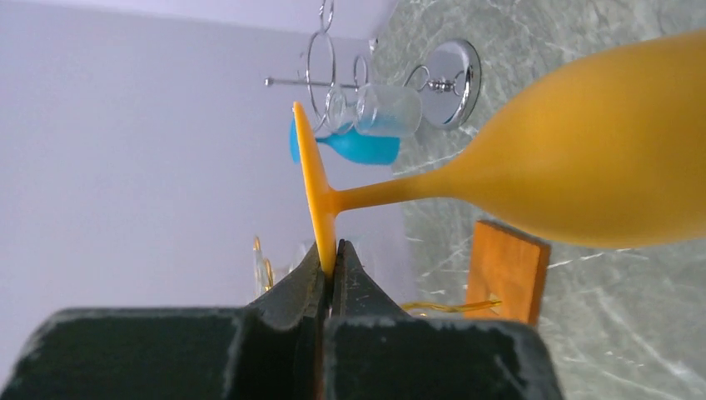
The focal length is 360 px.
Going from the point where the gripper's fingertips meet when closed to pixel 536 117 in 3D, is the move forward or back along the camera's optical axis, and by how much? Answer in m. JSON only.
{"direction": "back", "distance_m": 0.026}

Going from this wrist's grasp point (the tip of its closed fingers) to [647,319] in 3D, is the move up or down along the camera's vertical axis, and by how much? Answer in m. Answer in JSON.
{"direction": "down", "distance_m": 0.095}

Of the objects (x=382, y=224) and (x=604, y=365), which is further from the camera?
(x=382, y=224)

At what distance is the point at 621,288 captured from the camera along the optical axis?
1.194ft

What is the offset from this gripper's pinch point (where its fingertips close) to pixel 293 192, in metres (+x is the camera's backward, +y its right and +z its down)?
(-0.593, -0.115, -0.039)

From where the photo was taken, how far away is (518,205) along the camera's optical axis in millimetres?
126

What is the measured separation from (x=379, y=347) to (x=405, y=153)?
75.4 cm

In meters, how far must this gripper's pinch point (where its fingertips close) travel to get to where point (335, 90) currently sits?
0.352

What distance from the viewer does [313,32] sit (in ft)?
2.885

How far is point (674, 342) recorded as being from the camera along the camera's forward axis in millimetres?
323

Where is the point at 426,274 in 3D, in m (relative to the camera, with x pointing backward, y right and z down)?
(-0.714, 0.148, 0.143)

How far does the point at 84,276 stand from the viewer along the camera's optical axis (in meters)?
0.581

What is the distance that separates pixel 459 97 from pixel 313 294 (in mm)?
546

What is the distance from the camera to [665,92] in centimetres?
11.0

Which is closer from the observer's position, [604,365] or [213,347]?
[213,347]

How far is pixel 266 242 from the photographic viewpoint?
696 millimetres

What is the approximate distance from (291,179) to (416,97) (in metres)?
0.346

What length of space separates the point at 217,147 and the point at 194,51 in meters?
0.227

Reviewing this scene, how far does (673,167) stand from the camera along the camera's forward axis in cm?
10.8

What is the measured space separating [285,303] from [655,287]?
0.399 m

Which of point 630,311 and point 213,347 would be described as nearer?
point 213,347

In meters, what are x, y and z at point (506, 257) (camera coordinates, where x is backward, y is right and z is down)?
(-0.483, 0.209, 0.074)

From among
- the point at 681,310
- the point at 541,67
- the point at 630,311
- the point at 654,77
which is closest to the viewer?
the point at 654,77

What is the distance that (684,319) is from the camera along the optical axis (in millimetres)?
315

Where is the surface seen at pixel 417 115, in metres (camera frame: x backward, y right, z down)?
(-0.502, 0.091, -0.121)

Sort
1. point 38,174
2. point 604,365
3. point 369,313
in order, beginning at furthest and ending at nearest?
point 38,174 → point 604,365 → point 369,313

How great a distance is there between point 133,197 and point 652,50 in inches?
28.25
